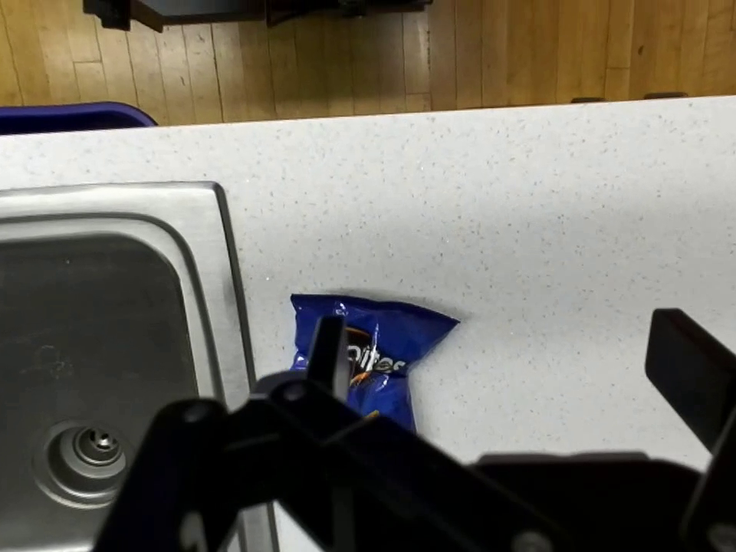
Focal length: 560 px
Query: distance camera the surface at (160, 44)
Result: It's about 1.206 m away.
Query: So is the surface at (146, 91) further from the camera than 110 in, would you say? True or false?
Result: False
